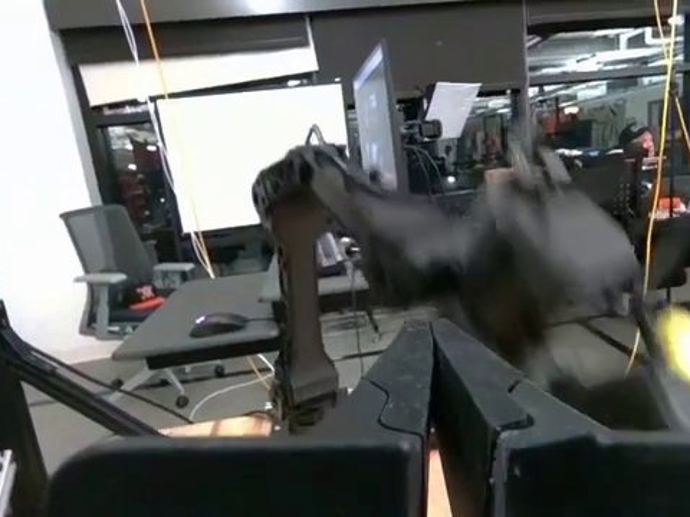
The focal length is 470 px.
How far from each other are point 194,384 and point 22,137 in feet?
6.03

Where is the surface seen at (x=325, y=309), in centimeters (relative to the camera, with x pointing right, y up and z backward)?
(-4.0, -11.3, -104.1)

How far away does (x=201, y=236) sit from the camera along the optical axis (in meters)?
3.14

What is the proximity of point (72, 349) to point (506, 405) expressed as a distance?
366.7 centimetres

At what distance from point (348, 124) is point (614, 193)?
168.1 cm

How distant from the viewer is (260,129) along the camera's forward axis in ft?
9.96

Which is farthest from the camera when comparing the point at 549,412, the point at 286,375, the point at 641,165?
the point at 641,165

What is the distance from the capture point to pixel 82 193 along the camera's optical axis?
131.71 inches

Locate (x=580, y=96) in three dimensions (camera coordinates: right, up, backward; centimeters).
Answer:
(184.6, 127.3, -348.5)

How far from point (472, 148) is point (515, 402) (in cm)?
361.3

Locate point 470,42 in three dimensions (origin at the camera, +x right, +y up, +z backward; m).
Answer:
(0.893, 1.535, -3.220)

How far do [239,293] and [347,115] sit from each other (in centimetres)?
202.2

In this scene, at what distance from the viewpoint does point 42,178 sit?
3.11m

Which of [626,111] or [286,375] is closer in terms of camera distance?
[286,375]

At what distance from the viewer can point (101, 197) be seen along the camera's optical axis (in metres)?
3.49

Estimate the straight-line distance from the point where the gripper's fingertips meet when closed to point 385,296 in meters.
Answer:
0.20

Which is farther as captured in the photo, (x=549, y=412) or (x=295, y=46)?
(x=295, y=46)

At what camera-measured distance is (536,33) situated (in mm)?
3377

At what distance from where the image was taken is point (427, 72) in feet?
10.63

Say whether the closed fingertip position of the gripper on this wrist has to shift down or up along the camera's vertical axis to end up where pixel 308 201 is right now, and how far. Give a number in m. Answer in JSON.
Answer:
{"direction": "up", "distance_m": 0.077}

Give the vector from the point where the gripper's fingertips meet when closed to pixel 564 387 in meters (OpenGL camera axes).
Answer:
(0.097, -0.051, -0.132)

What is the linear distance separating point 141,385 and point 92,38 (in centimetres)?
228.1

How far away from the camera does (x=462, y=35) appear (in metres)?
3.21

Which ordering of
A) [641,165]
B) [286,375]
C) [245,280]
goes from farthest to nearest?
1. [641,165]
2. [245,280]
3. [286,375]

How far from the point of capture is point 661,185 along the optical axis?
2.31 m

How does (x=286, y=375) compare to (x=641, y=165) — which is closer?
(x=286, y=375)

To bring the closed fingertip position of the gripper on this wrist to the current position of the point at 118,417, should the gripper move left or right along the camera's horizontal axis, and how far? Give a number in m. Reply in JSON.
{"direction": "left", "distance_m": 0.311}
